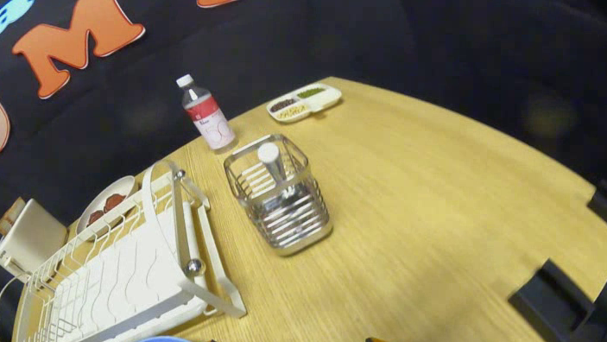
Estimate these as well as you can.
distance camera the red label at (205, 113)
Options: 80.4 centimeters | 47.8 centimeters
47.8 centimeters
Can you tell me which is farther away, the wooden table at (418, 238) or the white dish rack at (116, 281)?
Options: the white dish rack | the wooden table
the white dish rack
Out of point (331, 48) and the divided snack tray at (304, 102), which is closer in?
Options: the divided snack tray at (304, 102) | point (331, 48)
the divided snack tray at (304, 102)
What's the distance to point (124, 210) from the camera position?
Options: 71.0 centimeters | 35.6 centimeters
35.6 centimeters
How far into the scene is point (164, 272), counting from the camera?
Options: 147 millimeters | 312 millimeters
312 millimeters
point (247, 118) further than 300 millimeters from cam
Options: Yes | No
Yes
